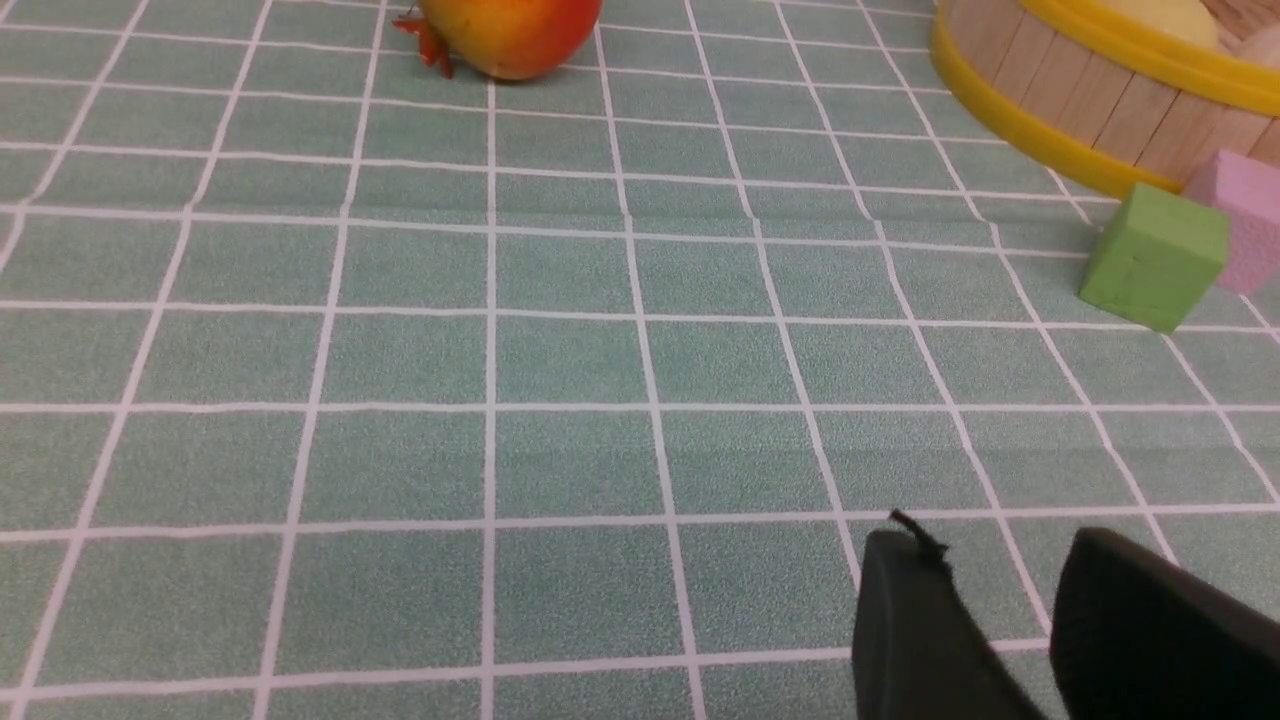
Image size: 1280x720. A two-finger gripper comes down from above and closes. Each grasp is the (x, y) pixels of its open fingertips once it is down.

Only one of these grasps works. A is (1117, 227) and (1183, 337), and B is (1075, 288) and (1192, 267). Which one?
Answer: A

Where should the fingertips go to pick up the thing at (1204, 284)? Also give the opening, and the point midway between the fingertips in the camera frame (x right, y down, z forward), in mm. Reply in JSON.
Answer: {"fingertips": [[1058, 245], [1215, 310]], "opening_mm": 57, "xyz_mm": [177, -34, 327]}

